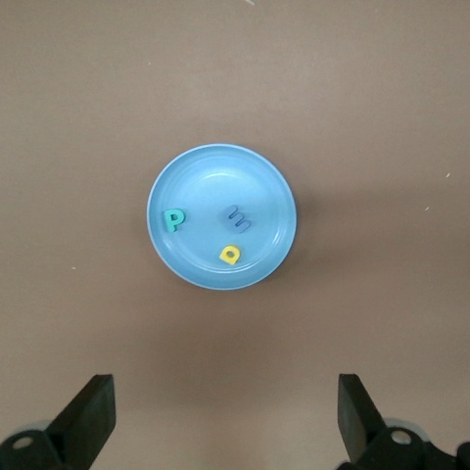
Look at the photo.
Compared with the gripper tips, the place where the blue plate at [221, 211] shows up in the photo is higher.
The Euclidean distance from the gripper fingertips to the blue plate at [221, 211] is 0.369 m.
